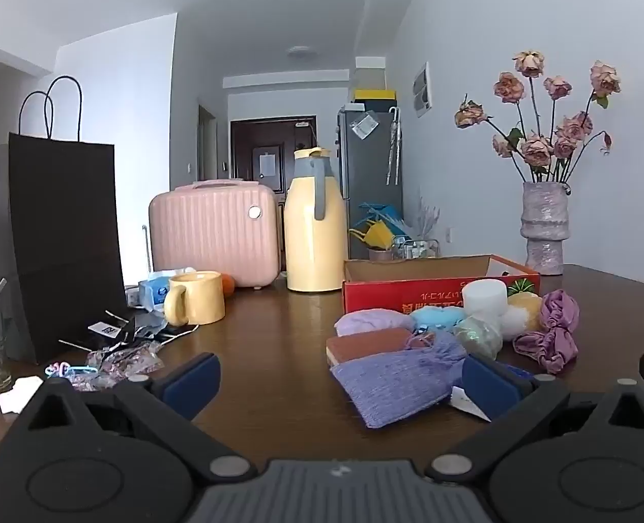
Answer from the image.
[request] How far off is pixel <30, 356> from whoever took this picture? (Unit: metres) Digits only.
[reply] 0.412
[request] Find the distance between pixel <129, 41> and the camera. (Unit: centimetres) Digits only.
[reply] 265.4
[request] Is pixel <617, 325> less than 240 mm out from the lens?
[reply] No.
